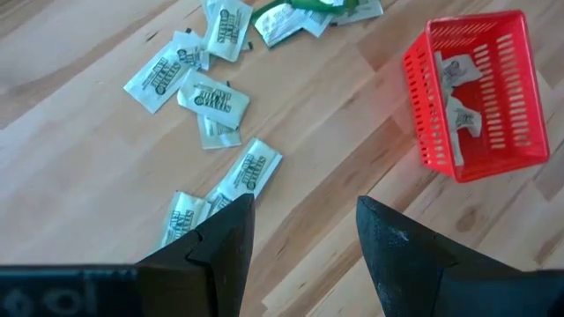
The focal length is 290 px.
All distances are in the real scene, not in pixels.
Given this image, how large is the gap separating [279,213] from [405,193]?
0.141 m

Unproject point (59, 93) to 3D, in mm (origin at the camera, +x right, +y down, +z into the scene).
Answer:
(-196, -59, 246)

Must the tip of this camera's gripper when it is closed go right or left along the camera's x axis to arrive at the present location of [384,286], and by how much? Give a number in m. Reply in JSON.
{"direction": "right", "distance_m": 0.020}

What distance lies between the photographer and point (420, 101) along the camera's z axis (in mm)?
292

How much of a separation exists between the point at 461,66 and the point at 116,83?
1.204 ft

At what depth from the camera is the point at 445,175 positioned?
32.2cm

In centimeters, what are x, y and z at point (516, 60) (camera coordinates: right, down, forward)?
(23.7, -10.3, 28.7)

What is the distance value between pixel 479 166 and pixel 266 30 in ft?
0.834

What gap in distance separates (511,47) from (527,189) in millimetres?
174

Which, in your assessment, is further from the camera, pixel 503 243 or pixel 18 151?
pixel 503 243

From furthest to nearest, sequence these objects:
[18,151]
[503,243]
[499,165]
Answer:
1. [503,243]
2. [499,165]
3. [18,151]

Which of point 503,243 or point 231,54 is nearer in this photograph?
point 231,54

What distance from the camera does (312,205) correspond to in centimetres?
29.0

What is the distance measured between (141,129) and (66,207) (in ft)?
0.301

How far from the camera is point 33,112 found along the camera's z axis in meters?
0.242

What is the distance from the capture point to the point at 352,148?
301 millimetres

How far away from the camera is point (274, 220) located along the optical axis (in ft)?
0.926

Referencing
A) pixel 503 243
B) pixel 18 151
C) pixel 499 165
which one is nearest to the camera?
pixel 18 151

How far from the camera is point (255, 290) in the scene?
0.909 feet

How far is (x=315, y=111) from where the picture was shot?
293mm

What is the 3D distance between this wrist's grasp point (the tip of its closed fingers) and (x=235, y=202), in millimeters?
30

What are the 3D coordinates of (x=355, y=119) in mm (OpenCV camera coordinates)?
(76, -44, 302)

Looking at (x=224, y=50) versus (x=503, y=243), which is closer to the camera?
(x=224, y=50)

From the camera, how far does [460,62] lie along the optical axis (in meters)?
0.328

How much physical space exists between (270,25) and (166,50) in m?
0.103

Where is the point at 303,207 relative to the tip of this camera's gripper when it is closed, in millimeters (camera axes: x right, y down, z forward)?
(10, 28, 179)

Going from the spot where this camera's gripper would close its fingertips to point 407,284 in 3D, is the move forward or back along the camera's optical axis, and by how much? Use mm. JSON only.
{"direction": "back", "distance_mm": 38}
